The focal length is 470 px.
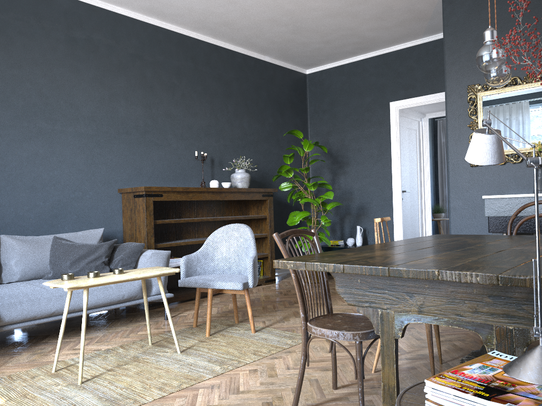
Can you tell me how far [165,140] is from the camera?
5.13m

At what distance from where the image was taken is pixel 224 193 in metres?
5.19

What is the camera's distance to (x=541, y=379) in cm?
100

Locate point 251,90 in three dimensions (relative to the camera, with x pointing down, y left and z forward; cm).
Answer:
(-158, 25, 618)

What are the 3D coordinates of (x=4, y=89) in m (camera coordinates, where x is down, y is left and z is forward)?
(-1.01, 2.22, 3.91)

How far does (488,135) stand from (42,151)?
12.6 ft

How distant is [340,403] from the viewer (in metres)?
2.19

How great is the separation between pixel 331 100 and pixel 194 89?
2.25 metres

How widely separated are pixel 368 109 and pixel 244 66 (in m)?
1.79

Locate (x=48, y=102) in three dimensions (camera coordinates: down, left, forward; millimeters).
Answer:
(-966, 1980, 4186)

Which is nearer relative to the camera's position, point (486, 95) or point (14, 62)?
point (14, 62)

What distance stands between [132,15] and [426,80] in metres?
3.56

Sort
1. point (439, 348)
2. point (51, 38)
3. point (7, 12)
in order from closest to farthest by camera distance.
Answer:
point (439, 348) → point (7, 12) → point (51, 38)

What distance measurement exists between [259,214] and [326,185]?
3.02ft

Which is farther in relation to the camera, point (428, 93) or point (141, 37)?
point (428, 93)

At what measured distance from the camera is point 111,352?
310 cm

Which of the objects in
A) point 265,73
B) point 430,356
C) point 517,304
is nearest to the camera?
point 517,304

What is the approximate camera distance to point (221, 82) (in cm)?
577

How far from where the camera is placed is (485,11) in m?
4.34

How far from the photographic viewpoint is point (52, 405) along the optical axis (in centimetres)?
227

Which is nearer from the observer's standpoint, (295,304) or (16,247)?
(16,247)

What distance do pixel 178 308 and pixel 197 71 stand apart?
276cm

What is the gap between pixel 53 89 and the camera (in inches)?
166
